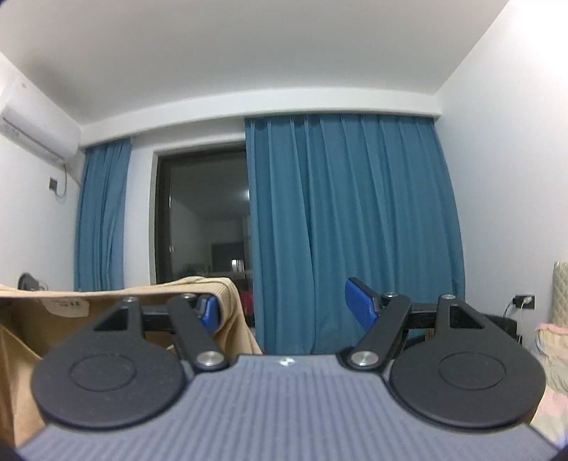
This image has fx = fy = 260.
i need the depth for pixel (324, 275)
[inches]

69.2

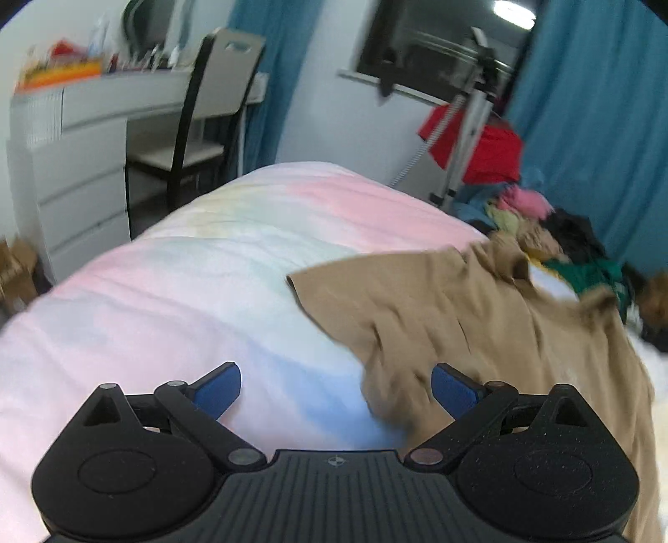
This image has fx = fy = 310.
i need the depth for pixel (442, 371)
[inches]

5.0

